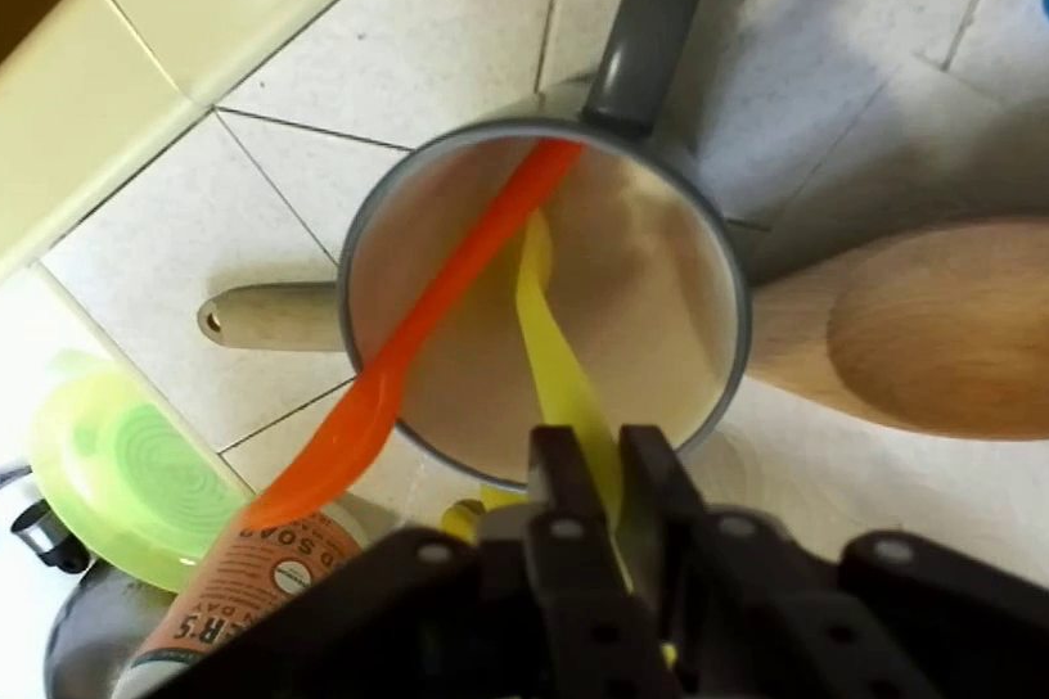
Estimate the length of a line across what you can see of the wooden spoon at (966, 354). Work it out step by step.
Real span ≈ 6.2 cm
Edge pixels: (966, 224), (966, 437)
Span in the image = 437 - 224 = 213 px
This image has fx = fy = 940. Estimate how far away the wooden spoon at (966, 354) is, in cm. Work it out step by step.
Depth = focal length · real span / span in the image = 940 · 6.2 / 213 = 27.4 cm
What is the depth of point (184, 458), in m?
0.59
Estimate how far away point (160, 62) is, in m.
0.31
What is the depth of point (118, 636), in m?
0.67
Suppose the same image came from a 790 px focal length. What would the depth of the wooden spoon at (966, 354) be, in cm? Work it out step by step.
Depth = focal length · real span / span in the image = 790 · 6.2 / 213 = 23.0 cm
